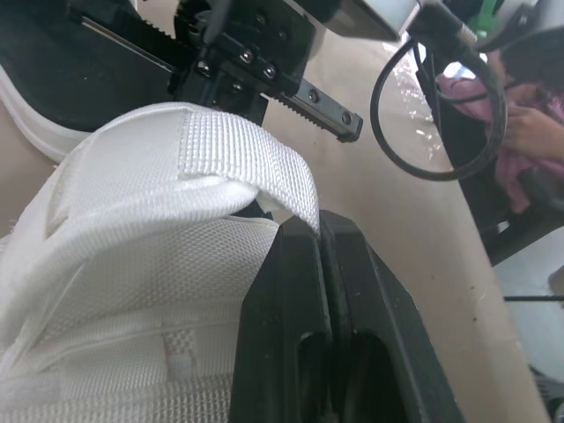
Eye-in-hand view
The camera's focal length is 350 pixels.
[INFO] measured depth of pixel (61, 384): 2.9 in.
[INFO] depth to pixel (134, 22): 5.3 in.
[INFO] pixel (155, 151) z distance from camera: 2.8 in.
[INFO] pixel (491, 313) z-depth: 8.4 in.
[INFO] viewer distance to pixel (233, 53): 4.7 in.
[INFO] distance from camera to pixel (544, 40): 8.7 in.
